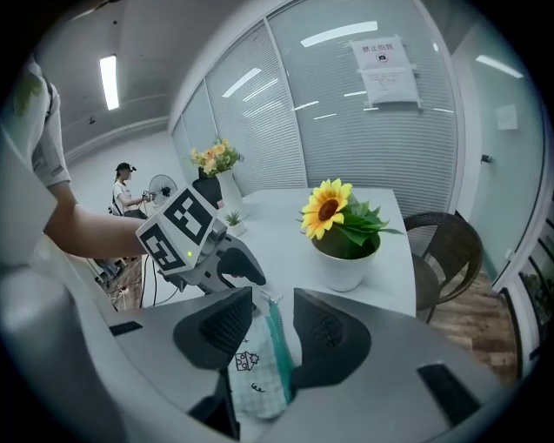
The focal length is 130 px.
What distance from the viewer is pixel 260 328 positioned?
0.519 feet

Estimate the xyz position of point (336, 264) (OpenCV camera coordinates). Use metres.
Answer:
(0.078, 0.056, 0.160)

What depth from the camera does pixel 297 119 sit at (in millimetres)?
840

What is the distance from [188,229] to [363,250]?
239mm

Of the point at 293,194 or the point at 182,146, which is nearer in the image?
the point at 293,194

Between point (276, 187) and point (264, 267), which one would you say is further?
point (276, 187)

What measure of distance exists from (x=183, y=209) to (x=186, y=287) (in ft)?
0.888

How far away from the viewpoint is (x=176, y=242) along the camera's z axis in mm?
103

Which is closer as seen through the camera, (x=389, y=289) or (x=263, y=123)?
(x=389, y=289)

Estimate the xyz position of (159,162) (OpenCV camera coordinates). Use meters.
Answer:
(-2.549, -1.295, 2.137)

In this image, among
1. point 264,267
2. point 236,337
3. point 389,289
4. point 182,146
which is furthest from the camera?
point 182,146

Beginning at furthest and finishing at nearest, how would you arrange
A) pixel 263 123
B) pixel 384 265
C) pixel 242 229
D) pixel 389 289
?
pixel 263 123 > pixel 242 229 > pixel 384 265 > pixel 389 289

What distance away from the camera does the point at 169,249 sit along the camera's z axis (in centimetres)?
10.5

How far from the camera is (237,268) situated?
0.219 m

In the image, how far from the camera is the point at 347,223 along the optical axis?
14.6cm

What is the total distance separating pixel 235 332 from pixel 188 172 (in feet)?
10.268

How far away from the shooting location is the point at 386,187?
0.719 m

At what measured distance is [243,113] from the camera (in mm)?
1048

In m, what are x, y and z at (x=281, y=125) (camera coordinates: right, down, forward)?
(0.037, -0.777, 0.930)

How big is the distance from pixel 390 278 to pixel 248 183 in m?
1.491

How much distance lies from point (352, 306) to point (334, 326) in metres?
0.018

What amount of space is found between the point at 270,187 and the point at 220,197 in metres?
0.625

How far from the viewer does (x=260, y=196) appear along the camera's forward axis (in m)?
0.927
